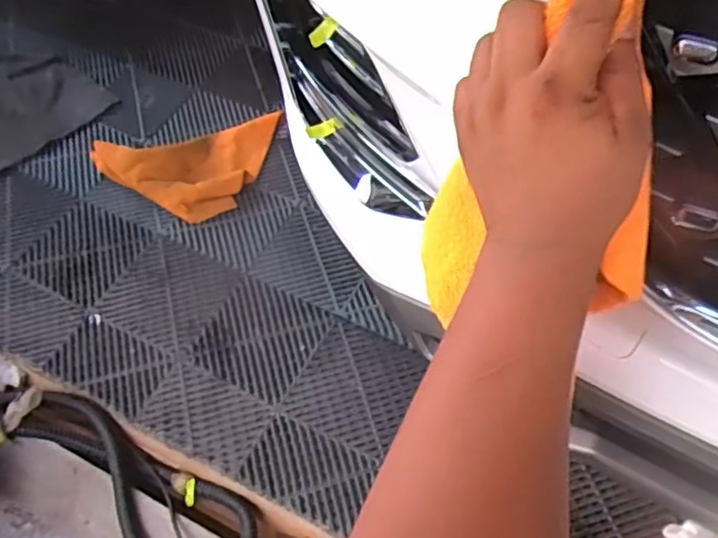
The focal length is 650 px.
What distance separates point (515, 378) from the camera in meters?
0.321

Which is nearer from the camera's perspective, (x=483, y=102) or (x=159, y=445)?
(x=483, y=102)

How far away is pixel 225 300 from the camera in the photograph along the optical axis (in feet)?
3.936

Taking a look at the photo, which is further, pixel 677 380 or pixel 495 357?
pixel 677 380

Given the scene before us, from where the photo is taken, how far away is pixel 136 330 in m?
1.167

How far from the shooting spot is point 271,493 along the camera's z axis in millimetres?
997

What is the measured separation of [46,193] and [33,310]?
11.75 inches

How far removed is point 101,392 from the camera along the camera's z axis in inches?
43.44

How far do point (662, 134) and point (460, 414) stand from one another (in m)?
0.215

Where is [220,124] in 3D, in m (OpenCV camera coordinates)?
(-0.315, -0.331, 1.489)

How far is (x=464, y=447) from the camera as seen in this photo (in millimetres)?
309

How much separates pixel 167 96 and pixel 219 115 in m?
0.150

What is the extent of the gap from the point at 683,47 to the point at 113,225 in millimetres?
1189

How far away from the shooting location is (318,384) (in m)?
1.099

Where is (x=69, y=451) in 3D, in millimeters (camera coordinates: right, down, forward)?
(-465, 294, 1049)

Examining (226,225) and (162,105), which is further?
(162,105)

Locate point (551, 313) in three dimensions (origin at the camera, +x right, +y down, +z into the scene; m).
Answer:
(0.097, 0.022, 0.328)

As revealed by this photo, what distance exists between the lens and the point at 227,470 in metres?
1.021

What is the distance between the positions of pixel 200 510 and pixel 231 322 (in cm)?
32.4

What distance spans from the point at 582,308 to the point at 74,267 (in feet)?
3.758

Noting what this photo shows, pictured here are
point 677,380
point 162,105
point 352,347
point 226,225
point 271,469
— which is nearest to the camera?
point 677,380

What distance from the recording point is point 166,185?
1344 millimetres

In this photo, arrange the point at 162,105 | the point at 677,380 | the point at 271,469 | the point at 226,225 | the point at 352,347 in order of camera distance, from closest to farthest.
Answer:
the point at 677,380, the point at 271,469, the point at 352,347, the point at 226,225, the point at 162,105
